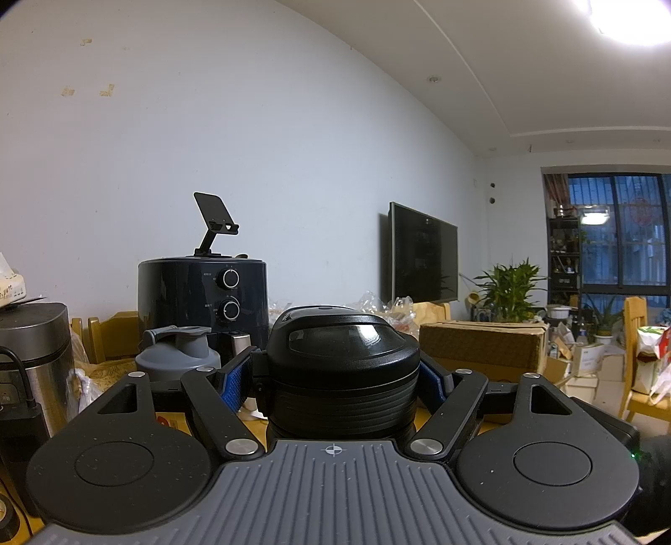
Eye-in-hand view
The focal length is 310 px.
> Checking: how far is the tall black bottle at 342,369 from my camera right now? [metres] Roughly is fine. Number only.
0.1
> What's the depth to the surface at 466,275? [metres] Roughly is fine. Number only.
2.6
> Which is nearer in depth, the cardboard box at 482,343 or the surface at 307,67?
cardboard box at 482,343
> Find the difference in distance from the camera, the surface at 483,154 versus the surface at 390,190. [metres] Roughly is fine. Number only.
1.1
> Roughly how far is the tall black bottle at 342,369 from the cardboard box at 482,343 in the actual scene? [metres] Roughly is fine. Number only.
0.5
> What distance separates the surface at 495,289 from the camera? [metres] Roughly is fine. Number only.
1.9
